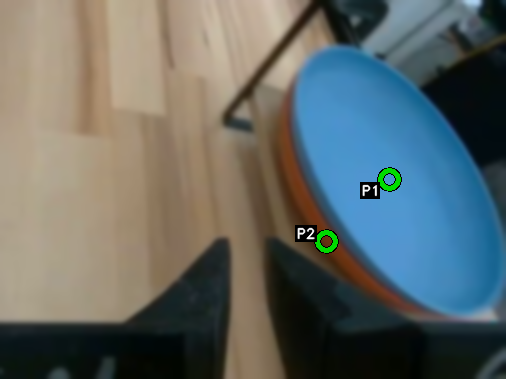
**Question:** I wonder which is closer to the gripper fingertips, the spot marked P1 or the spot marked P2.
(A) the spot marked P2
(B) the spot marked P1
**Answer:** (A) the spot marked P2

